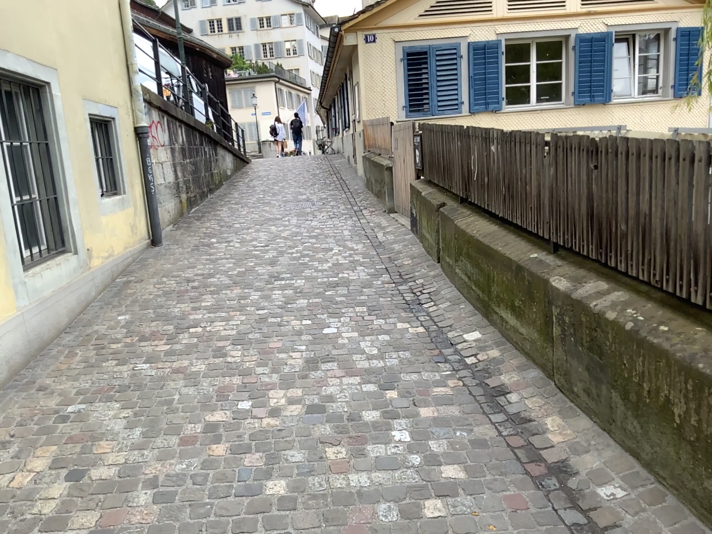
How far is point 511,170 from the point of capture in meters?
3.69

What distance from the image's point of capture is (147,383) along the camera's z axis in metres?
3.35

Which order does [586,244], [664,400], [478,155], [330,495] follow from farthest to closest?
[478,155] → [586,244] → [330,495] → [664,400]

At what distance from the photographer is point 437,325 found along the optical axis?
160 inches

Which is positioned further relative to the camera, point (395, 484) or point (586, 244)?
point (586, 244)

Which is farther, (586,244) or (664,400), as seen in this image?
(586,244)

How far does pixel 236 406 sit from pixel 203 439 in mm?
339

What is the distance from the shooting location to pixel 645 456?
2.29 meters

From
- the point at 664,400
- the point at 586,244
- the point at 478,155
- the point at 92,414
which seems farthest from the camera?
the point at 478,155

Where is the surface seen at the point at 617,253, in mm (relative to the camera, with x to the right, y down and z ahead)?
(1164, -62, 2570)

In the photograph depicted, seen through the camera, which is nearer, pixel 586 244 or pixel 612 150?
pixel 612 150

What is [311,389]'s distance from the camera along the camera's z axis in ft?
10.6

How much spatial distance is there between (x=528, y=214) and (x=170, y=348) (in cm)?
243

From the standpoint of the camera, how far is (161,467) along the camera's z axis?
2523mm

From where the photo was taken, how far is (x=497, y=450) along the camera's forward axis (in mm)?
2572

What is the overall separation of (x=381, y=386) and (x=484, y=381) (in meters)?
0.56

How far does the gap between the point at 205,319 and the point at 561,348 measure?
263 cm

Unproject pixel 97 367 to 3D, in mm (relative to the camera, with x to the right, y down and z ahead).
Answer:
(-1541, 609, 3604)

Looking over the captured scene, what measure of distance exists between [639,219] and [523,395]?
1068 mm

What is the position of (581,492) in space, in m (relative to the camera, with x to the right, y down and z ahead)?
(0.89, 0.86, 2.26)

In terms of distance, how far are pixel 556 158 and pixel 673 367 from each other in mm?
1367

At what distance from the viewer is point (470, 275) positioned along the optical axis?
14.2 ft

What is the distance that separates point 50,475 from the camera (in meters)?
2.49
